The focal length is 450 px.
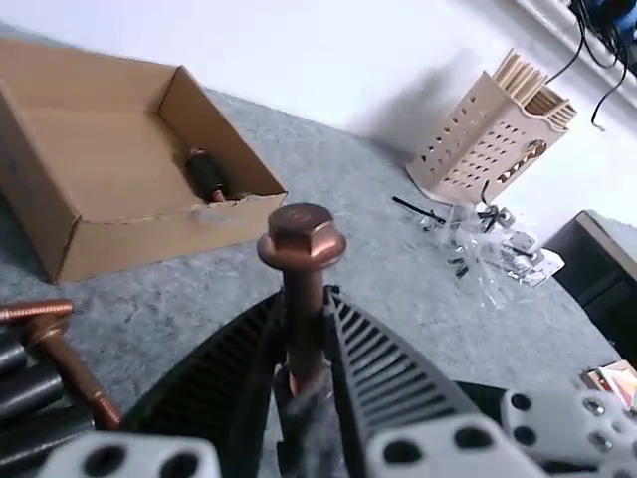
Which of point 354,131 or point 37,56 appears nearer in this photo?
point 37,56

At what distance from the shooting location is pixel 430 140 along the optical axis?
624 millimetres

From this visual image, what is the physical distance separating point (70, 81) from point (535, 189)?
3.098 feet

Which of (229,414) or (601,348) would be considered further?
(601,348)

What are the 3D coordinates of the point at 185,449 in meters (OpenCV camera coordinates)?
(-0.021, 0.034, 0.073)

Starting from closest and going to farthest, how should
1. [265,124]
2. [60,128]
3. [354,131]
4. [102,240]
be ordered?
1. [102,240]
2. [60,128]
3. [265,124]
4. [354,131]

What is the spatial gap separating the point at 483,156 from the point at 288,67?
0.919 feet

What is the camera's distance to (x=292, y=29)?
0.47m

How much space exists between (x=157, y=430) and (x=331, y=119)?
1.800 feet

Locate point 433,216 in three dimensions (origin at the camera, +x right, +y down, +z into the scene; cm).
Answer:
(14.0, -2.8, 55.1)

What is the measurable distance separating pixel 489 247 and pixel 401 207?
0.402 ft

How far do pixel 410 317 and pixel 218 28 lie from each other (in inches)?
12.87

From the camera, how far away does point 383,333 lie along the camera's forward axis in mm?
108

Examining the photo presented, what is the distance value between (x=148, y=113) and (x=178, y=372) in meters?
0.33

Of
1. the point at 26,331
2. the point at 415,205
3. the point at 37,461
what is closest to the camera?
the point at 37,461

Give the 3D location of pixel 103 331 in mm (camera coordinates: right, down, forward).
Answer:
(-109, 46, 227)

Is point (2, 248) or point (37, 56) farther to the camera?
point (37, 56)

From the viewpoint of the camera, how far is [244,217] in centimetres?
30.2

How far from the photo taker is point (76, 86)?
317 mm

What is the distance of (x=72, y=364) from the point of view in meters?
0.20

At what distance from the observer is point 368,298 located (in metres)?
0.37

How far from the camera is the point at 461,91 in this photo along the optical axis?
25.91 inches

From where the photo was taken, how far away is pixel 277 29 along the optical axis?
464 mm
